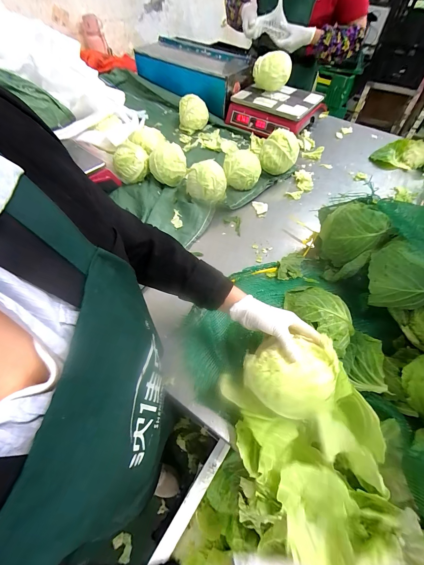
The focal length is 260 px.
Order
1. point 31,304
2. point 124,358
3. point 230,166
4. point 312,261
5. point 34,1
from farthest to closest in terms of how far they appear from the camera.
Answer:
point 34,1, point 230,166, point 312,261, point 124,358, point 31,304

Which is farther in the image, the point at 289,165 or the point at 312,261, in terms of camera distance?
the point at 289,165

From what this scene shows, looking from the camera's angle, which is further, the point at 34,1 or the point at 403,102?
the point at 403,102

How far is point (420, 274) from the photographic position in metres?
0.478

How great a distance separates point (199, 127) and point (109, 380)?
43.66 inches

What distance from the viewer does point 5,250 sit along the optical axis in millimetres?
183

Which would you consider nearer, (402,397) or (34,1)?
(402,397)

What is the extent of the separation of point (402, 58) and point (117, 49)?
180.6 cm

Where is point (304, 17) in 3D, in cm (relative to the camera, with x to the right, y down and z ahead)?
(38.4, -110.3, 106.4)

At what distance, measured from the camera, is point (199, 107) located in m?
1.028

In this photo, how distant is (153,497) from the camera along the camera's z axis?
1.031m

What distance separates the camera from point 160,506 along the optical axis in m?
1.017

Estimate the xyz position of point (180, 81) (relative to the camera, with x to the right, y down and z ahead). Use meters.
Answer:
(-0.138, -0.890, 1.133)

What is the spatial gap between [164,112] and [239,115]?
0.383 metres

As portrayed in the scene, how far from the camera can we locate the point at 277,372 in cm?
37.2

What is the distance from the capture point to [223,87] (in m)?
1.041

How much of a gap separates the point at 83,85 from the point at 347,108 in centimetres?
221.1

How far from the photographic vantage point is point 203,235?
29.18 inches

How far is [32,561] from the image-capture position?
0.167 metres

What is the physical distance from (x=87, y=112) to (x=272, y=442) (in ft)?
3.499

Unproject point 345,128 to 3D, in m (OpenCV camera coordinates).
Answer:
(0.550, -0.634, 1.051)

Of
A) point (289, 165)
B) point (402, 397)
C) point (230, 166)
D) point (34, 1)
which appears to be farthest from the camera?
point (34, 1)

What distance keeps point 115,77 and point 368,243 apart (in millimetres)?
1436
